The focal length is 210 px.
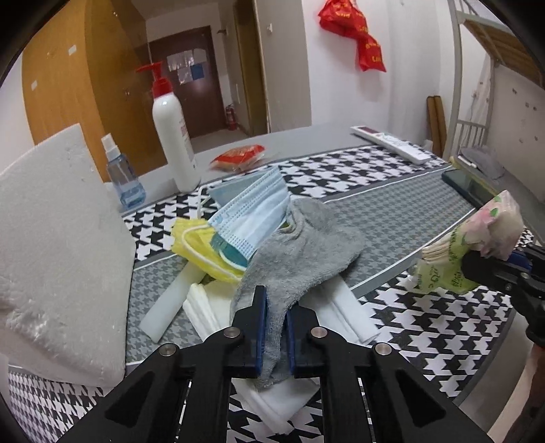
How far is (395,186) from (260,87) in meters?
2.614

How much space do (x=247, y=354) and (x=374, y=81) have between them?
1713mm

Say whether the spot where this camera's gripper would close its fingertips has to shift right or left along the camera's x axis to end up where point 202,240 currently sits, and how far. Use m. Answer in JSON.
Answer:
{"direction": "left", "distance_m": 0.053}

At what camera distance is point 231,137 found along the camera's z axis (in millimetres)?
2877

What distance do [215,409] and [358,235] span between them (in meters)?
0.177

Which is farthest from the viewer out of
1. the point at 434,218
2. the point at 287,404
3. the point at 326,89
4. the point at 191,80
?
the point at 191,80

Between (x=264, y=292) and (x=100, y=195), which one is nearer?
(x=264, y=292)

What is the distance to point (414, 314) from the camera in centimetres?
12.6

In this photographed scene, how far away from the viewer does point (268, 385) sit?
100mm

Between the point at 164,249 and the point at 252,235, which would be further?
the point at 164,249

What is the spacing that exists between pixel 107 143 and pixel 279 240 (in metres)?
0.291

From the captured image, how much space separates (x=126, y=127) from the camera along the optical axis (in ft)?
3.851

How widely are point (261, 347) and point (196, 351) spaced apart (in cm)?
2.6

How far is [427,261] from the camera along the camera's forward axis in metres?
0.118

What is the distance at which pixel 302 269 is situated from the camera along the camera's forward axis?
0.139 metres

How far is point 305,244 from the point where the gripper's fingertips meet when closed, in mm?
45

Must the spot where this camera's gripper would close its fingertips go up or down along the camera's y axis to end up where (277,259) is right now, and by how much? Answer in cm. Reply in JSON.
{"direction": "up", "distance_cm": 1.9}

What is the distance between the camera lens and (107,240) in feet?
0.493

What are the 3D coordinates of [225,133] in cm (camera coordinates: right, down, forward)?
(-79.4, -169.3, 308.8)

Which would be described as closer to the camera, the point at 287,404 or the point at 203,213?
the point at 287,404

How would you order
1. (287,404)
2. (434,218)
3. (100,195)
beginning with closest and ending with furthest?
(287,404) < (100,195) < (434,218)

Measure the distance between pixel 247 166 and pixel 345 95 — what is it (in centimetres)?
127.8

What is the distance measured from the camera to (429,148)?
4.902 ft

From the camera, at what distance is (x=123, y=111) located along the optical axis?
1110mm

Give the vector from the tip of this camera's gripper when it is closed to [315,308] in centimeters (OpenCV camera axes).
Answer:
(2.9, 1.5, 0.7)

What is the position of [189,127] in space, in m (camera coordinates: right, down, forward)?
(-1.469, -1.898, 3.065)

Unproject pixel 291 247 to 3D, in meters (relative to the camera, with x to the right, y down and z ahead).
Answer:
(0.012, 0.008, 0.151)
